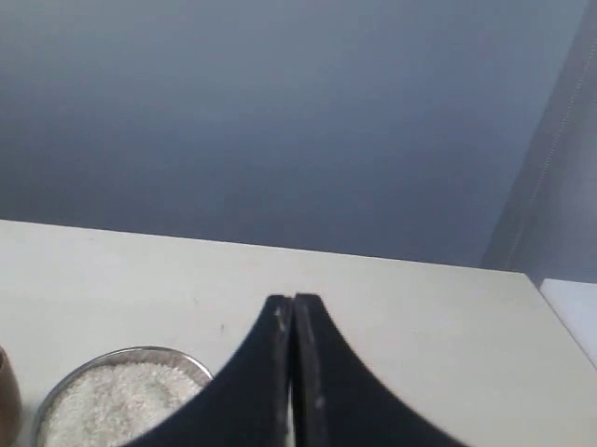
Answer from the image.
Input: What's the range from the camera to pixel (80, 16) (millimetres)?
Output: 762 millimetres.
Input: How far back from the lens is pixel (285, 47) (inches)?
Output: 31.6 inches.
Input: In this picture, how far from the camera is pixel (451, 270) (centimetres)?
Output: 70.3 centimetres.
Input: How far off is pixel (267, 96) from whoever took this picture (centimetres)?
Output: 84.3 centimetres.
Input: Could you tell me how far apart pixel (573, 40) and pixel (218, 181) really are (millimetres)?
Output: 696 millimetres.
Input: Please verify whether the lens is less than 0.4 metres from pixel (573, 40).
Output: No.
